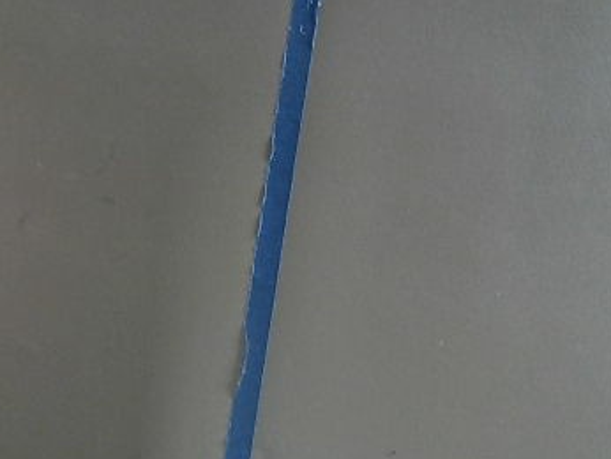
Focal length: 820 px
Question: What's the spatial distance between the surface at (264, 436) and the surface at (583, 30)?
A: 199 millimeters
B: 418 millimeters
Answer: A

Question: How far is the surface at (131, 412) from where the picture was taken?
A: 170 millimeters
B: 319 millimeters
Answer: B

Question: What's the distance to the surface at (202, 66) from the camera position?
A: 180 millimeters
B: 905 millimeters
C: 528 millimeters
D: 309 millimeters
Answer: D

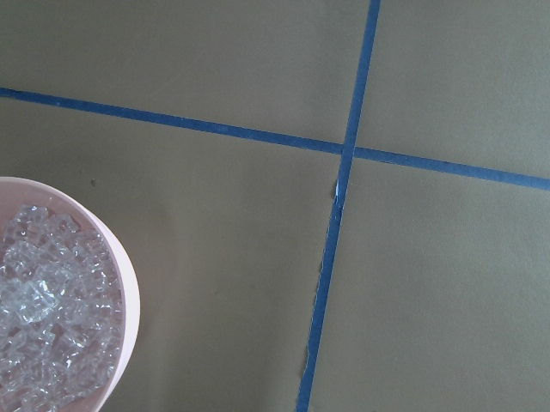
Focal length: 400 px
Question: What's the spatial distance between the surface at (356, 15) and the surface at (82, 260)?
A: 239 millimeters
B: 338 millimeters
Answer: B

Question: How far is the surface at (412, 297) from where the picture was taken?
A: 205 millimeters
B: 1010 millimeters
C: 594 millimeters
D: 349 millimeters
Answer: D

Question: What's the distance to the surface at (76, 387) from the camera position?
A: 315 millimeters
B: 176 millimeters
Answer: A

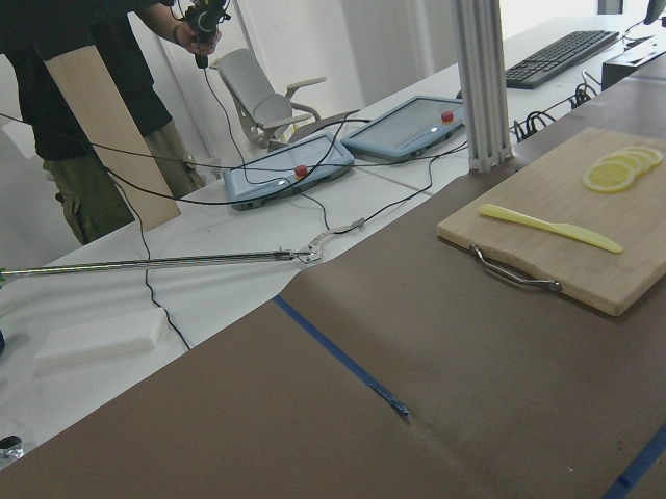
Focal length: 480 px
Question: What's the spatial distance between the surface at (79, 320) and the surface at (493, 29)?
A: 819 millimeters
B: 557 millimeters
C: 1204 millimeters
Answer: A

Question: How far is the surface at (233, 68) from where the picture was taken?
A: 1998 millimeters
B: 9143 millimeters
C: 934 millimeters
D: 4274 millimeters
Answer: A

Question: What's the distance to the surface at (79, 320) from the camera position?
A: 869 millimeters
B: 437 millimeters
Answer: A

